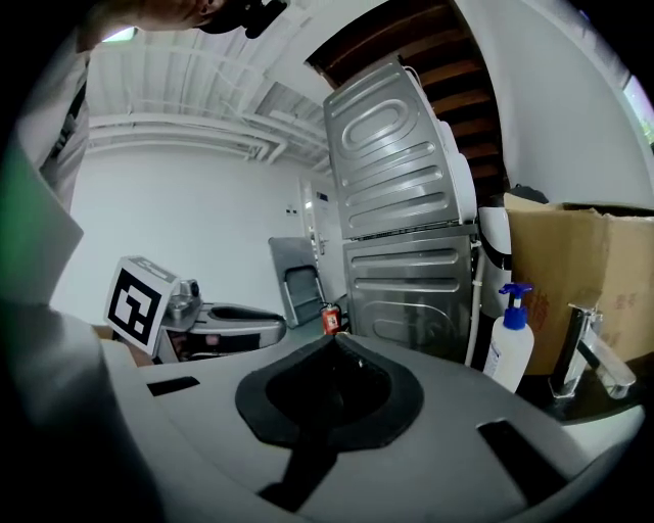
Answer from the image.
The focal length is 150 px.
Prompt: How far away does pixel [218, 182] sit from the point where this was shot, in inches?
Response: It's roughly 55.3 inches from the lens.

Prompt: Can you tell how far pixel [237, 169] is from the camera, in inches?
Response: Estimated at 61.6 inches.

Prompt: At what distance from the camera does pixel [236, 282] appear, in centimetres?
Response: 149.7 centimetres from the camera.

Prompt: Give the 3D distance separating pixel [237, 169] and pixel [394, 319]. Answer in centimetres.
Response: Approximately 221.1 centimetres.

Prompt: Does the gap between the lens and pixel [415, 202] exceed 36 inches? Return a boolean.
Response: false

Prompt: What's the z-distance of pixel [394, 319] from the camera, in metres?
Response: 0.561 metres.

